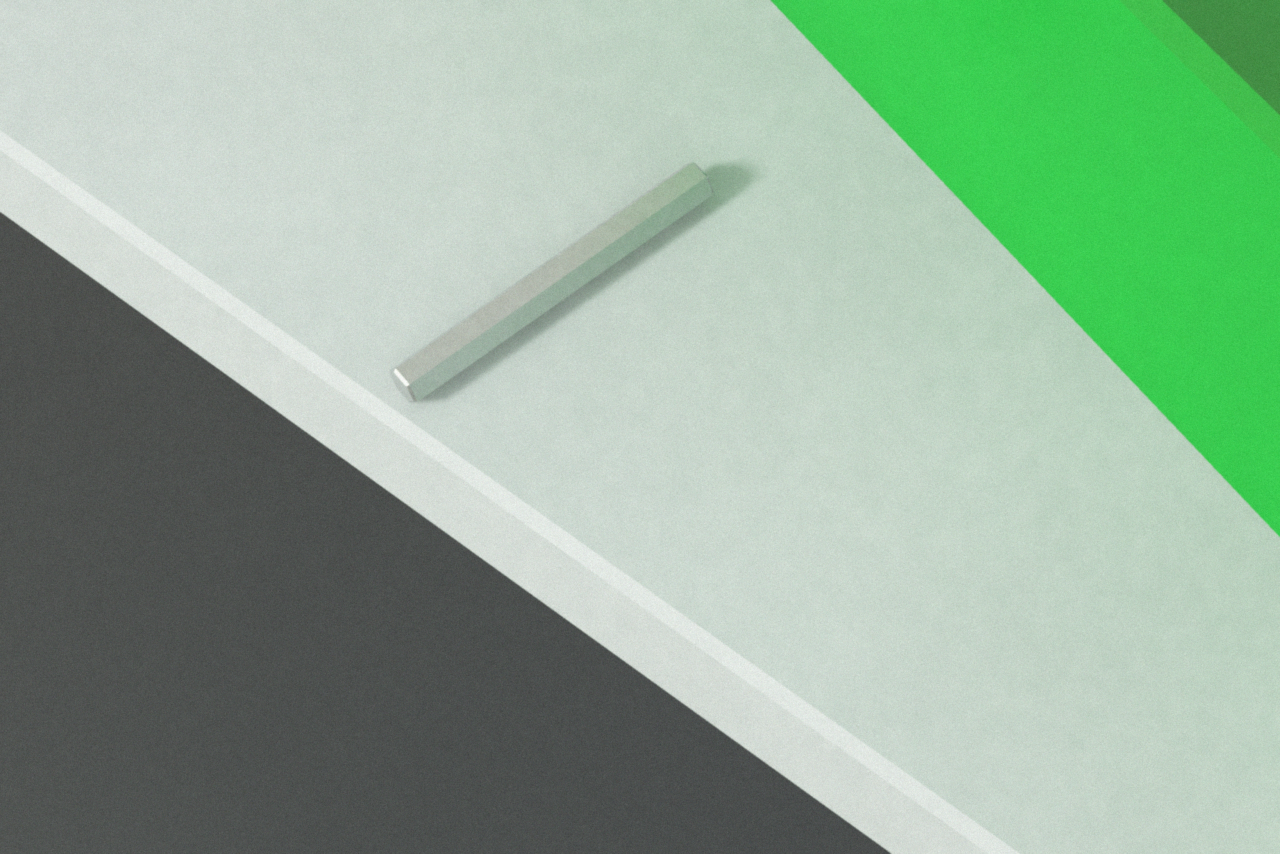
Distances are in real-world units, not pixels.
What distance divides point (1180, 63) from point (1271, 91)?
0.09 metres

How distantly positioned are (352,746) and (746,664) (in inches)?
30.66

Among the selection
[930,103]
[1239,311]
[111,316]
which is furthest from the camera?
[111,316]

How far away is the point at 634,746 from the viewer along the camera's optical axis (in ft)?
3.81

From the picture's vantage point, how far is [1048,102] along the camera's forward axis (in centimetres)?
39.1

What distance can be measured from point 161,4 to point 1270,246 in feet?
0.61

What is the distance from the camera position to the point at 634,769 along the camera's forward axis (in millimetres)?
1156

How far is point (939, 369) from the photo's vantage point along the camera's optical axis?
420mm

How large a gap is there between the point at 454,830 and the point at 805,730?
76.1cm

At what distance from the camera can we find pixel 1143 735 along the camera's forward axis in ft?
1.29

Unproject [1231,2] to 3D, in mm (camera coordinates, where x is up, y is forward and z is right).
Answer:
(68, 447, 94)

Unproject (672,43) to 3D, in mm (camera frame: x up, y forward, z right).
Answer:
(61, 447, 5)

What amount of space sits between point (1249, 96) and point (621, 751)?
83.0 centimetres

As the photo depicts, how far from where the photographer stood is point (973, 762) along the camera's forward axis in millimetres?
393

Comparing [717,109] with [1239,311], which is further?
[717,109]

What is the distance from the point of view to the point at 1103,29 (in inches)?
14.46

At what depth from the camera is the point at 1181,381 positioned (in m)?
0.41

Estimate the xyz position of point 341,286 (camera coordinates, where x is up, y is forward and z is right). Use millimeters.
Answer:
(21, 426, -45)

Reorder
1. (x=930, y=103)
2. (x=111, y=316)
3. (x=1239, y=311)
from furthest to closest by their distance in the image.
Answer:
(x=111, y=316), (x=930, y=103), (x=1239, y=311)

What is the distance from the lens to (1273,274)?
36.7 centimetres

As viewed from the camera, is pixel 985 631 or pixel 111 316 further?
pixel 111 316

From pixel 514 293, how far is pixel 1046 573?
0.09 meters
